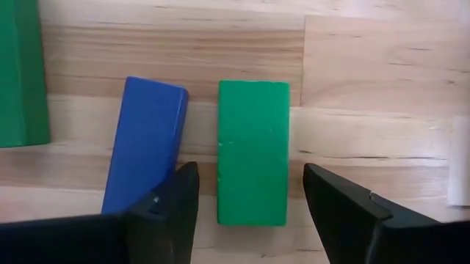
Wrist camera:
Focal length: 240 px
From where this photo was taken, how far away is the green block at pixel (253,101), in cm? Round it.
10cm.
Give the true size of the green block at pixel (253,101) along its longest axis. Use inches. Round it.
2in.
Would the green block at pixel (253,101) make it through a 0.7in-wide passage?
No.
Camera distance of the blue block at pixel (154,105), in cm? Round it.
10cm.
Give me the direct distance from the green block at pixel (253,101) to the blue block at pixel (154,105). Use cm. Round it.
4cm.
